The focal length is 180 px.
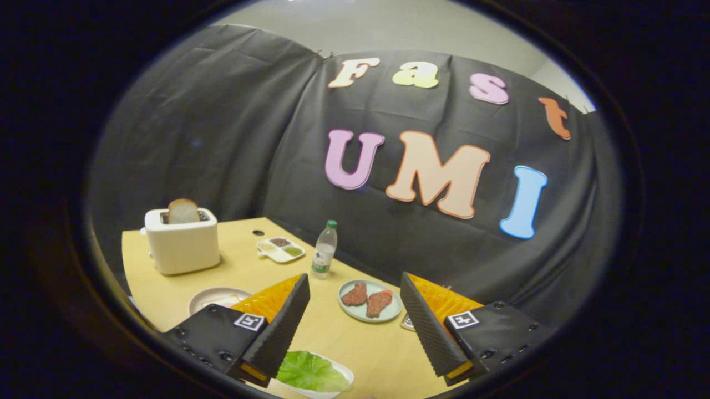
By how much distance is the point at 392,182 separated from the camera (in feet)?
2.211

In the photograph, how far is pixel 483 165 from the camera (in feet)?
1.657

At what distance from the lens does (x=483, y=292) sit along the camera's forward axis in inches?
19.53

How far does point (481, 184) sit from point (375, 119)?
512 mm

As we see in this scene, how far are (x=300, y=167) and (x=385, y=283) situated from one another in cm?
75.4

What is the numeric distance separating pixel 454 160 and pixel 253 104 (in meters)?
1.071

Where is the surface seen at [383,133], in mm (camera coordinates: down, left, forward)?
(-336, -97, 674)

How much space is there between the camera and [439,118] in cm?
56.1

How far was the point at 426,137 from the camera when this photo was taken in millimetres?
591

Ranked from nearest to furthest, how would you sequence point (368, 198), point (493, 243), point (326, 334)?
1. point (326, 334)
2. point (493, 243)
3. point (368, 198)

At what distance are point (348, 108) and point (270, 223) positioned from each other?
2.567 feet

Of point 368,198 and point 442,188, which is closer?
point 442,188

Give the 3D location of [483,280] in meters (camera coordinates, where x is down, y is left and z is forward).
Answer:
(0.316, -0.462, 0.504)

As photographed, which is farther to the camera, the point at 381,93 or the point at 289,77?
the point at 289,77

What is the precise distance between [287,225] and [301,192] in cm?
22.9

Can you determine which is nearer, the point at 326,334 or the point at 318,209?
the point at 326,334

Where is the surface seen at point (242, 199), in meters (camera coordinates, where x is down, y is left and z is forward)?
(-0.049, 0.675, 0.891)

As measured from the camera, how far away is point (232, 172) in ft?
2.664

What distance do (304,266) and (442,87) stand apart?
0.978 m

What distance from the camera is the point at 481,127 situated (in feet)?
1.610

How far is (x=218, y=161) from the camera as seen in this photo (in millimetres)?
723

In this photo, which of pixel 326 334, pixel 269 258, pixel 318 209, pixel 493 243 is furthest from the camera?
pixel 318 209

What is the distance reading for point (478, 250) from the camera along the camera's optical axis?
528 mm
